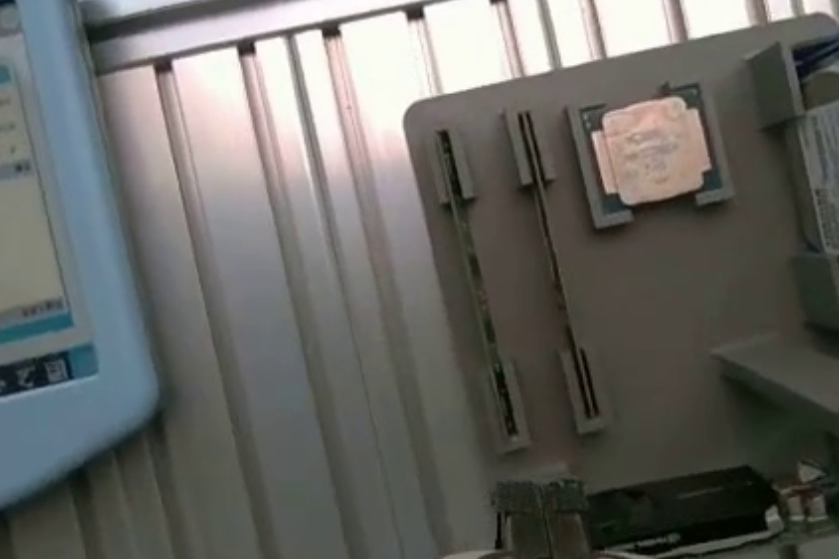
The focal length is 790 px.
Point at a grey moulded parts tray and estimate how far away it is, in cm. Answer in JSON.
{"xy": [591, 301], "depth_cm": 35.9}
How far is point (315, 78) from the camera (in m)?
0.365
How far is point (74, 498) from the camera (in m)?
0.360
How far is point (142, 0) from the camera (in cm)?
36.1
